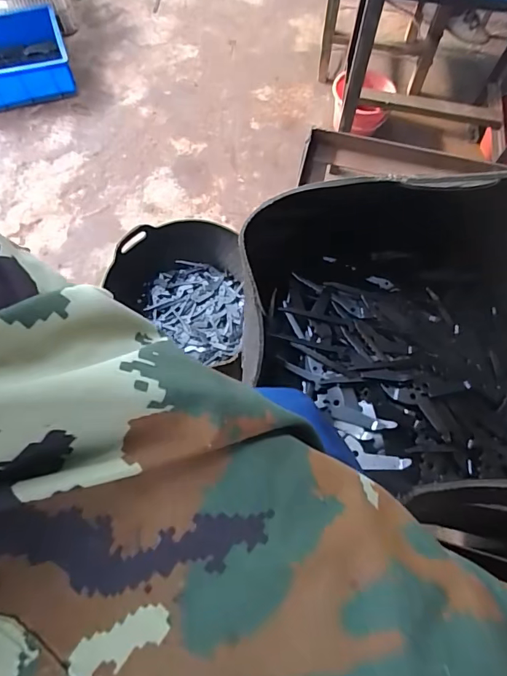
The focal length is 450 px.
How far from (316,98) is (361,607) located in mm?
1810

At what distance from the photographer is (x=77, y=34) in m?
1.889

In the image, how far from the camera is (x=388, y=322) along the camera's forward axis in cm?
49.4

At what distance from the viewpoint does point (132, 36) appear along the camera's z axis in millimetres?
1857

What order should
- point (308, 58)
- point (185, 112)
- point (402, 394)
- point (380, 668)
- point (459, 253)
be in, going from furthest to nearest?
point (308, 58), point (185, 112), point (459, 253), point (402, 394), point (380, 668)

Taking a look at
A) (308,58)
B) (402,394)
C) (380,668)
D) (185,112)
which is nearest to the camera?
(380,668)

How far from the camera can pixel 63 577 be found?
18.0cm

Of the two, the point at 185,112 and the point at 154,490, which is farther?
the point at 185,112

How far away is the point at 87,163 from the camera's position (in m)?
1.532

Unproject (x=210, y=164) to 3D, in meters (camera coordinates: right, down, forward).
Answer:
(-0.154, -0.638, 1.553)

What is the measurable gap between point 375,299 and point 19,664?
0.425m

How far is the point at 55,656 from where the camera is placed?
18.2cm

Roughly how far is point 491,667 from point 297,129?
5.216 feet

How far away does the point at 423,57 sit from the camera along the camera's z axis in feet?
4.898

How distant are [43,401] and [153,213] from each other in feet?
4.621

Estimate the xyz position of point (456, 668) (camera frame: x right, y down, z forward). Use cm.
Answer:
(6.7, 10.5, 16.0)

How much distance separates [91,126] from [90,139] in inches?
2.37

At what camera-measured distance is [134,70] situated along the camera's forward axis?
1.746m

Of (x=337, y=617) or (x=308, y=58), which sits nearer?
(x=337, y=617)

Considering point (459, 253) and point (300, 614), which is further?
point (459, 253)

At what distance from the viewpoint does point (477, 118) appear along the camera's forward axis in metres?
1.329

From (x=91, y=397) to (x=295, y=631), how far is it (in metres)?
0.102

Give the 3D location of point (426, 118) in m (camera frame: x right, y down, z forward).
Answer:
(0.592, -0.755, 1.412)
